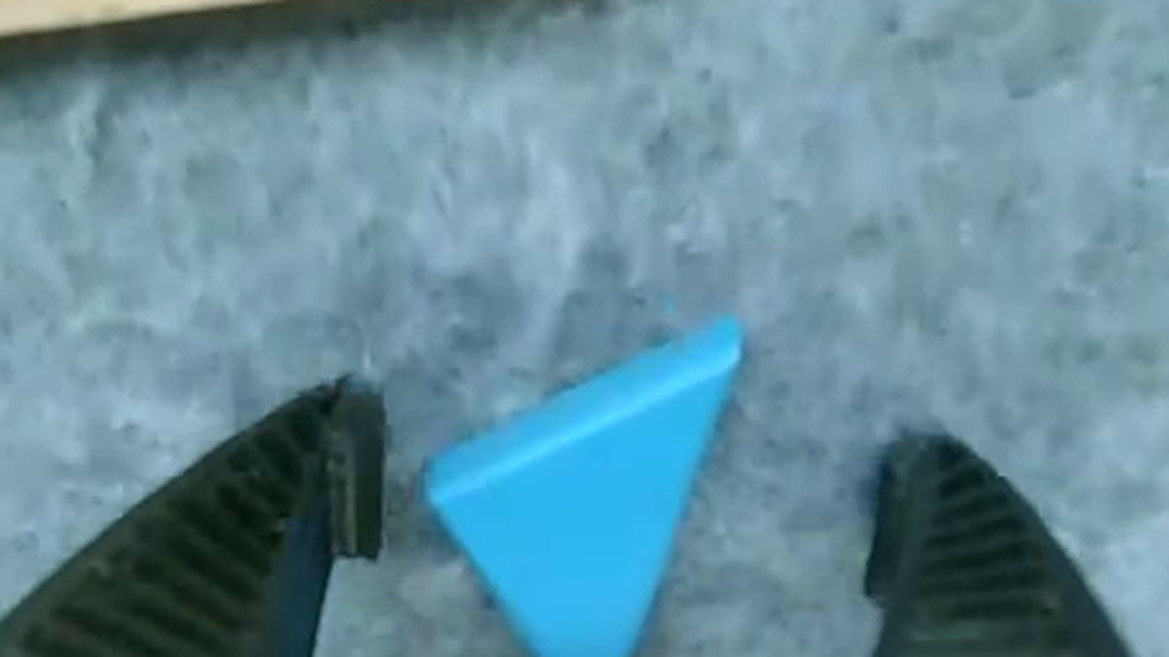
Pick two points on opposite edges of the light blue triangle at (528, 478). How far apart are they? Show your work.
Physical size: about 2.3 cm
Edges: (448, 450), (673, 529)
Size in the image = sqrt((673 - 448)^2 + (529 - 450)^2) = 238 px
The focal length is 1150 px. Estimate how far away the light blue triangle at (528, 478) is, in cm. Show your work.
Distance = focal length * physical size / size in the image = 1150 * 2.3 / 238 = 11.1 cm
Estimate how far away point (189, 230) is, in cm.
11.4
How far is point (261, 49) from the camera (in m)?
0.108
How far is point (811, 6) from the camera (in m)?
0.101
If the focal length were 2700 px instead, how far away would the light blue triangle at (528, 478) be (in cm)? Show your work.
Distance = focal length * physical size / size in the image = 2700 * 2.3 / 238 = 26.1 cm
